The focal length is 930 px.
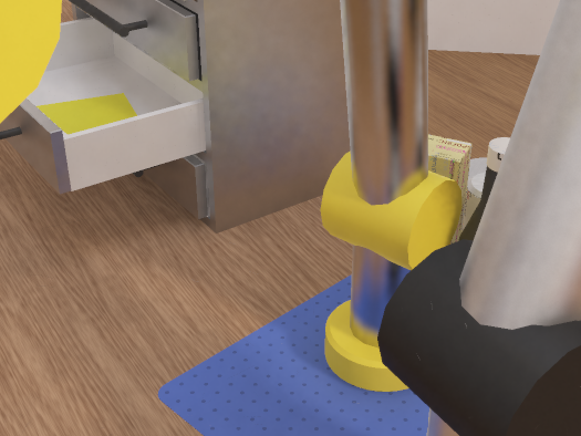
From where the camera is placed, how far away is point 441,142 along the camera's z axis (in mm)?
842

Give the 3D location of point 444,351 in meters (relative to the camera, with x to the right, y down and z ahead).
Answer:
(0.092, 0.080, 0.552)

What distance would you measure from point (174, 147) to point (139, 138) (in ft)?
0.141

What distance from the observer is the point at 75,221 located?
106.6cm

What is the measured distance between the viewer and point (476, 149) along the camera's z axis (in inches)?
108.98

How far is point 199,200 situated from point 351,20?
0.425m

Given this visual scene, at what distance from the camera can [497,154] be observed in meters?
0.718

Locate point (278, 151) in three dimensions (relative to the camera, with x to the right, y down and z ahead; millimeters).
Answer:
(-13, -75, 1043)

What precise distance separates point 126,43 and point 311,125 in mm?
283

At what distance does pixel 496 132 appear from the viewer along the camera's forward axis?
2868mm

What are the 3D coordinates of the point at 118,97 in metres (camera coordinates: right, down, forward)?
(-0.201, -0.141, 1.107)

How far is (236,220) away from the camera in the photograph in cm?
105.3

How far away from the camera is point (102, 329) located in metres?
0.902

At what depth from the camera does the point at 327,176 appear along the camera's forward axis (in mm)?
1106

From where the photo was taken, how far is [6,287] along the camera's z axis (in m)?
0.961
